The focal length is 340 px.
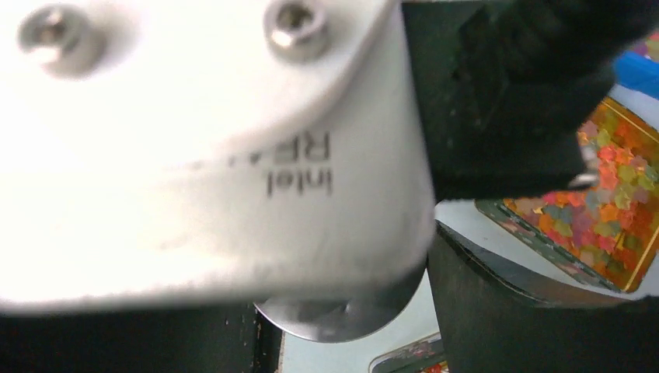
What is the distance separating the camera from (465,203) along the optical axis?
0.39 meters

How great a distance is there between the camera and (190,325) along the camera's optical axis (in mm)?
97

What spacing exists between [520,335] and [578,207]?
0.40m

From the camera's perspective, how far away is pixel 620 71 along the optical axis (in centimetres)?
37.7

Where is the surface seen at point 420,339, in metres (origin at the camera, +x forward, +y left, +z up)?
(0.363, -0.096, -0.167)

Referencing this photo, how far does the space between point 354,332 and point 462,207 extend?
0.29 metres

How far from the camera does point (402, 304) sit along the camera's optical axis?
5.51 inches

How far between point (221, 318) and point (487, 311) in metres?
0.09

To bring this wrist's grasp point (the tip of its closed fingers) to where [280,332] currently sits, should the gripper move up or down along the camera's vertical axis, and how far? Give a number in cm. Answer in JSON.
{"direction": "down", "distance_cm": 14.0}

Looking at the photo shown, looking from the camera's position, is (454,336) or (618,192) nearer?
(454,336)

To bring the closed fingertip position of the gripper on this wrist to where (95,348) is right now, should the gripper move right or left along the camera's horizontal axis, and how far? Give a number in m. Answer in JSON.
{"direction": "left", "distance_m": 0.042}

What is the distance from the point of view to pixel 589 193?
385 mm

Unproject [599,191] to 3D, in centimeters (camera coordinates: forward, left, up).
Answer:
(38.6, -31.2, -0.5)

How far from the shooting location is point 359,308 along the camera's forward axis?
0.14m

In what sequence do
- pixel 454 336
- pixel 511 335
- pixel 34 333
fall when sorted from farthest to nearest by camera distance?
1. pixel 454 336
2. pixel 511 335
3. pixel 34 333

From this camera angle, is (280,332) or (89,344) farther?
(280,332)

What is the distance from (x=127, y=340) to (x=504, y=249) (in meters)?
0.40

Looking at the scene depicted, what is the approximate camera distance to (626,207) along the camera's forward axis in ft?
1.27

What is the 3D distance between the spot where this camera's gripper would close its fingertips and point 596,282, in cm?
35.4

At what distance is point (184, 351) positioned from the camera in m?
0.09

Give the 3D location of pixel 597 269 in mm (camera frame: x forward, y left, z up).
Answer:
(373, -298, -93)

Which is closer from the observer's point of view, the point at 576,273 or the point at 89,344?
the point at 89,344

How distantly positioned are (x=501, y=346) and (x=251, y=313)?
319 mm

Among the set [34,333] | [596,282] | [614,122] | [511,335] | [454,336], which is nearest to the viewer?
[34,333]

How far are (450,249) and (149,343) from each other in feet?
0.29

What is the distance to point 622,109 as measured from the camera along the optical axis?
14.18 inches

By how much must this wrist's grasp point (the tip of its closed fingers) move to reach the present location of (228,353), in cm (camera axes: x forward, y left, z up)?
(19.9, 10.8, -15.7)
